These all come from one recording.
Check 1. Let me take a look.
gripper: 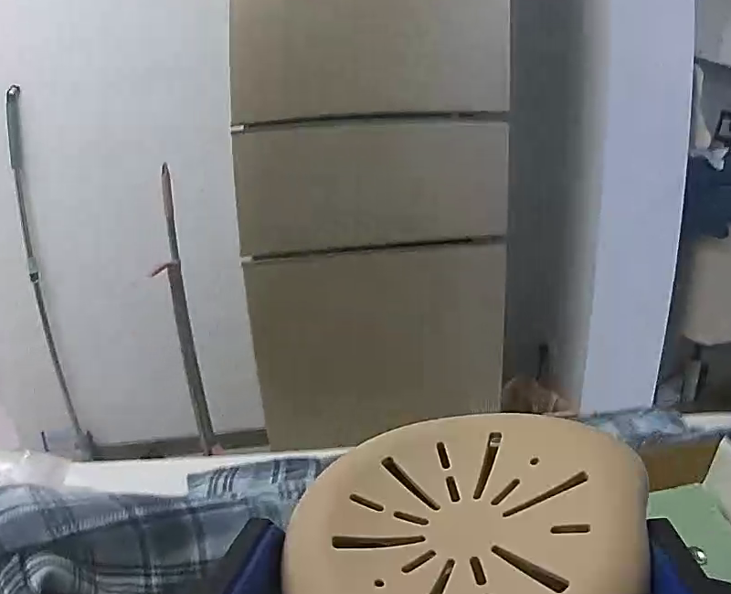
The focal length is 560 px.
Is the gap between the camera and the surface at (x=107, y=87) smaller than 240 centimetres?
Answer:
yes
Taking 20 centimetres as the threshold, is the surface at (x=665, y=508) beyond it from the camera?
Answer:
yes
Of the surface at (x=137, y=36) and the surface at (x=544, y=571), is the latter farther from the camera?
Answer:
no
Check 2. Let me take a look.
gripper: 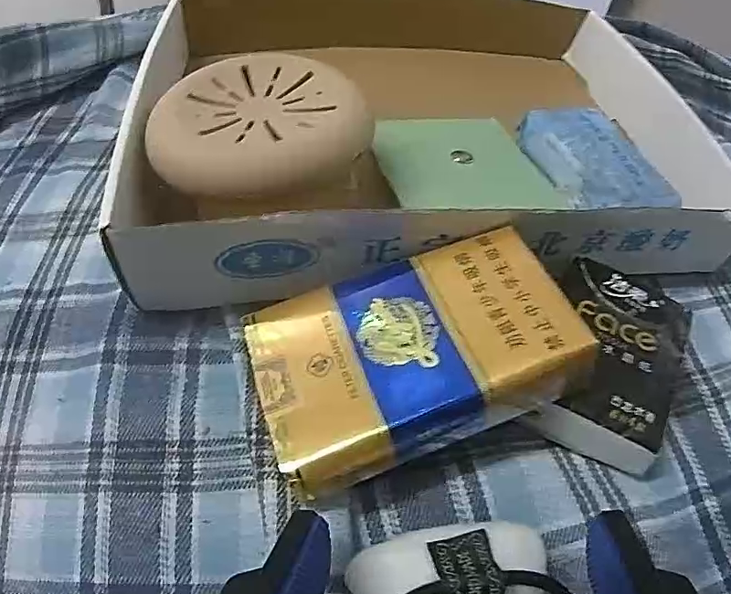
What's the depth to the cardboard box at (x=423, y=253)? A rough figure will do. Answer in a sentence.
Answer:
The camera is 17 centimetres from the cardboard box at (x=423, y=253).
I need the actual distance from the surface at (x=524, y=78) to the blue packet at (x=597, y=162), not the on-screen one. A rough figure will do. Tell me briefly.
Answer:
Roughly 11 centimetres in a straight line.
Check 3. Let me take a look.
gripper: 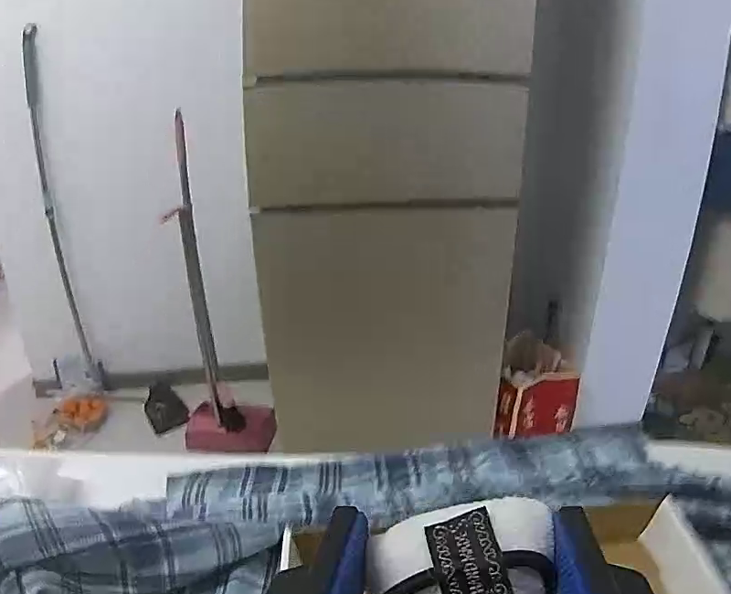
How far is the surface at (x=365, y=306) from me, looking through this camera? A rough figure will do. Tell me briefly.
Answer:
Roughly 114 centimetres.
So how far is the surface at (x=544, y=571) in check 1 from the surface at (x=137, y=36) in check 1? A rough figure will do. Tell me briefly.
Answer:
Best guess: 159 centimetres.
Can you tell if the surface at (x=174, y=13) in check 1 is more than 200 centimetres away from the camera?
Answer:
no
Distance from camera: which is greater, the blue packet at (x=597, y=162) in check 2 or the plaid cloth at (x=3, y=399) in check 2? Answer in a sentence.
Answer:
It would be the blue packet.
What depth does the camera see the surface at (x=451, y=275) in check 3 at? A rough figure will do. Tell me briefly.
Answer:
112 centimetres, roughly.
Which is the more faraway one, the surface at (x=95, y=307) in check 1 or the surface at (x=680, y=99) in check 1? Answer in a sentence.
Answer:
The surface at (x=95, y=307) in check 1 is more distant.
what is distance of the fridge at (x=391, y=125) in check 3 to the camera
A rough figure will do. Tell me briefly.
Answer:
99 centimetres.
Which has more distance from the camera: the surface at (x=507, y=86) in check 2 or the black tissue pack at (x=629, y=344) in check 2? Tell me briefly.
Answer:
Probably the surface at (x=507, y=86) in check 2.
